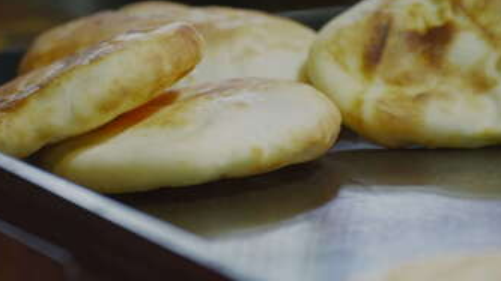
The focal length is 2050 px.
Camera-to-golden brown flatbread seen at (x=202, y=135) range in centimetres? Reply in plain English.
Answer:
The camera is 93.7 cm from the golden brown flatbread seen at (x=202, y=135).
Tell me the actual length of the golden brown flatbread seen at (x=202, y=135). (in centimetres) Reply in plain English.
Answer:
About 13.7 cm.
